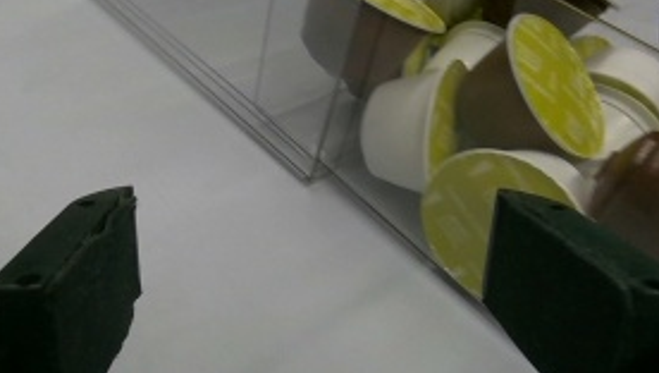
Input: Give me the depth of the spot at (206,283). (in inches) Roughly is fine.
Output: Approximately 7 inches
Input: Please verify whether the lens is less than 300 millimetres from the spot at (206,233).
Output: Yes
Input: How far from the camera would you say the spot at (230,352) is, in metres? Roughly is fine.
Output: Approximately 0.16 metres
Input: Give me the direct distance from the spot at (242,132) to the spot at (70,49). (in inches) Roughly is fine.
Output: Approximately 4 inches
